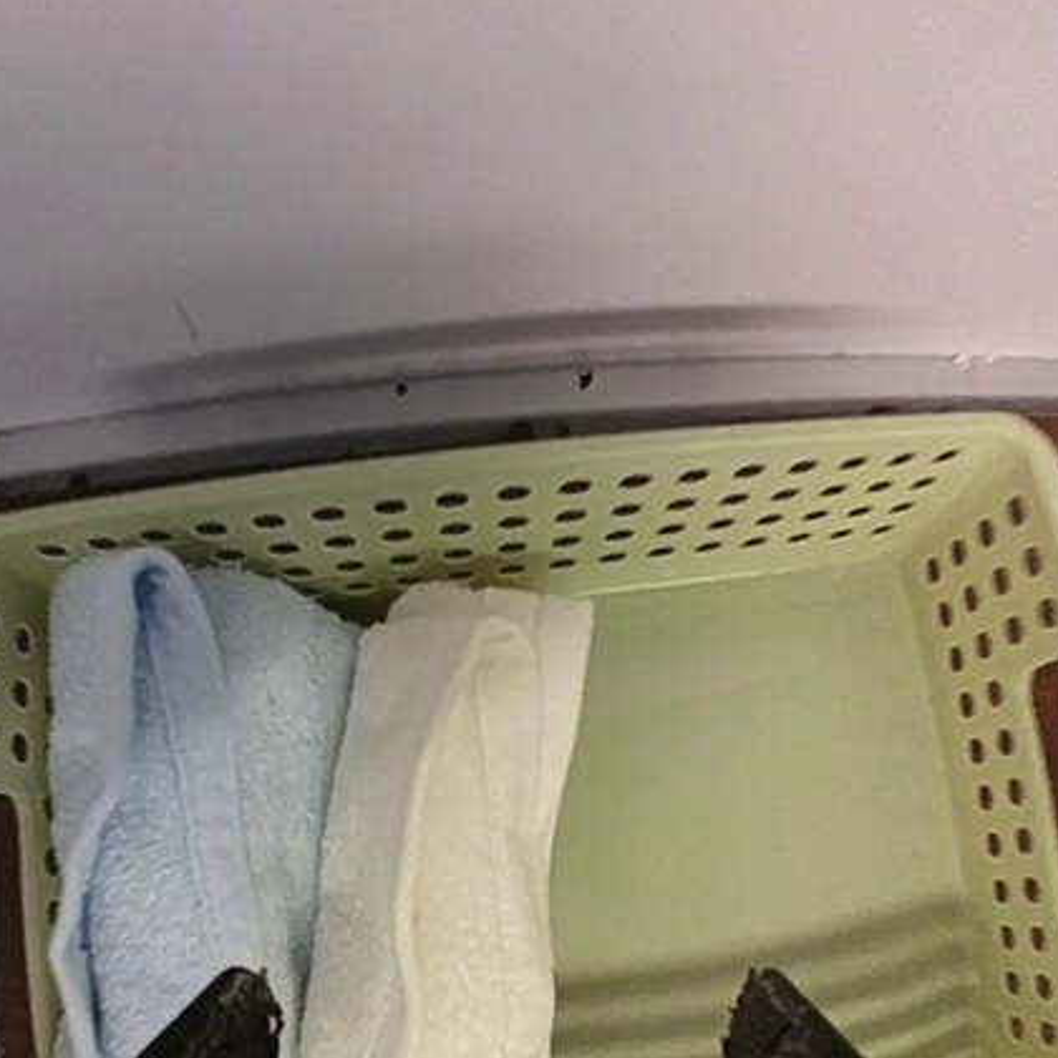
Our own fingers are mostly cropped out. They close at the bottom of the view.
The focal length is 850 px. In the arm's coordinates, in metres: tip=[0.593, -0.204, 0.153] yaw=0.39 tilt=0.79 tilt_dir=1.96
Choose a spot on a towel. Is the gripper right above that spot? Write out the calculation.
Towel: pixel (426, 1026)
Going straight down, the gripper lands at: (496, 959)
Error right in the picture ≈ -0.017 m
Error up in the picture ≈ -0.017 m
Picture right, in the arm's axes = (cos(yaw), sin(yaw)) = (cos(0.39), sin(0.39)) = (0.925, 0.380)
Picture up, in the arm's axes = (-sin(yaw), cos(yaw)) = (-0.380, 0.925)
Move = error right × picture right + error up × picture up = -0.017 × (0.925, 0.380) + (-0.017) × (-0.380, 0.925) = (-0.009, -0.022) m
Target = tip + move = (0.593, -0.204) + (-0.009, -0.022) = (0.584, -0.226) m
Length of the move = √((-0.009)² + (-0.022)²) = 0.024 m
Lined up (within 0.02 m)? 0.024 ≥ 0.02, so no
